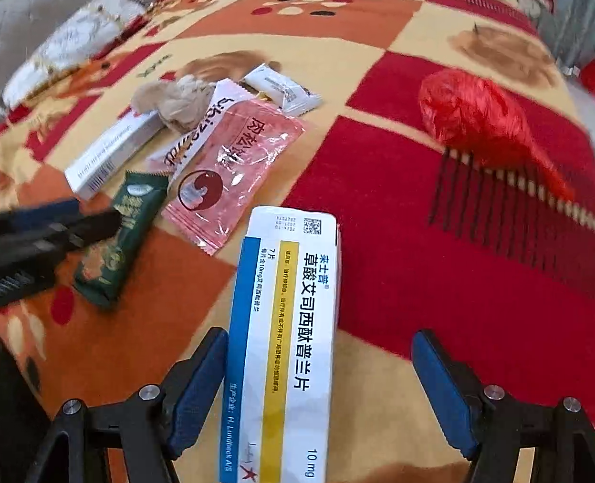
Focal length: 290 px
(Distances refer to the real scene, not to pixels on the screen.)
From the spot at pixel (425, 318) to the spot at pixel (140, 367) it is 14.9 cm.
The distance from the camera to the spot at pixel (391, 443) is 10.2 cm.
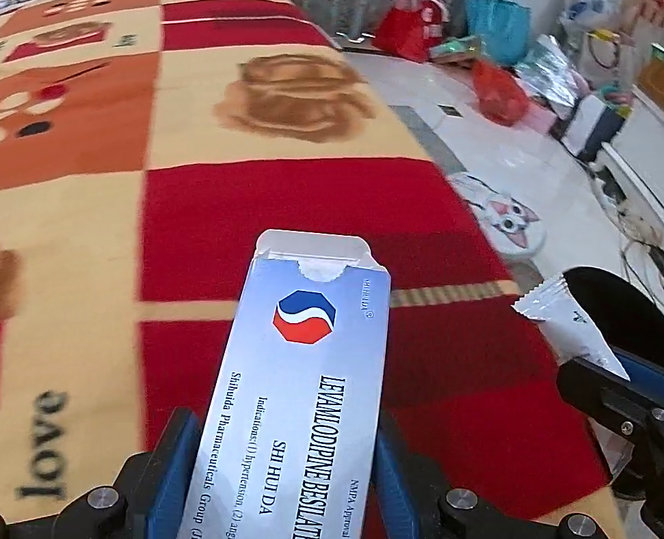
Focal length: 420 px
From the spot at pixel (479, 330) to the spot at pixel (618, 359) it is 10.2 cm.
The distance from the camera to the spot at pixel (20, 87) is 35.7 cm.
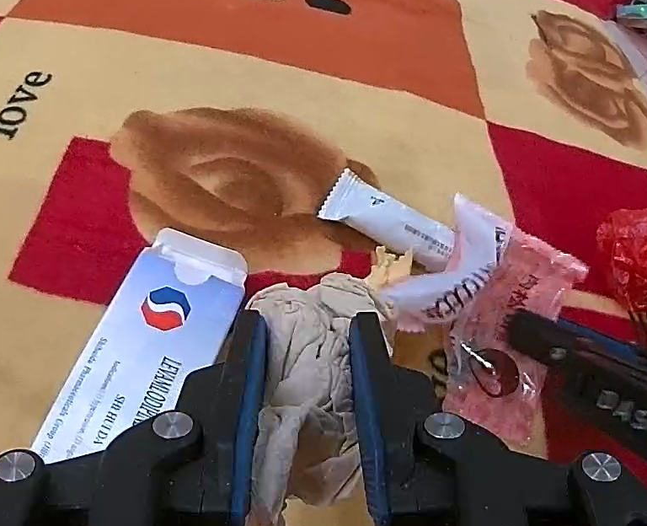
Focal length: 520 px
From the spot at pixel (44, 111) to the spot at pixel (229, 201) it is 11.7 cm.
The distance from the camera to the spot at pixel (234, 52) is 30.2 cm.
